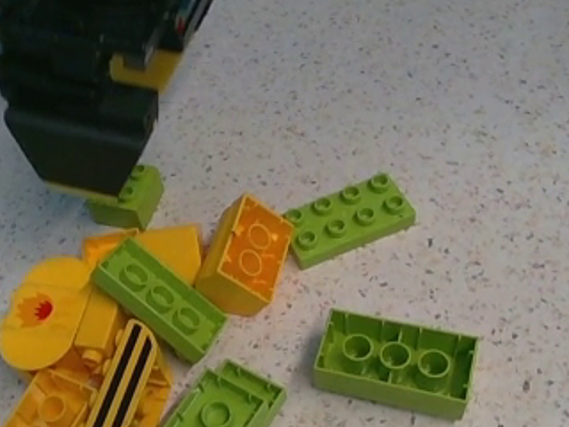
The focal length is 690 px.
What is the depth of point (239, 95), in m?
0.429
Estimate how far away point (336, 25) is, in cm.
44.6
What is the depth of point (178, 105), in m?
0.433
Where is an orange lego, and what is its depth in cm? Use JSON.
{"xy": [237, 280], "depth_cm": 32.0}
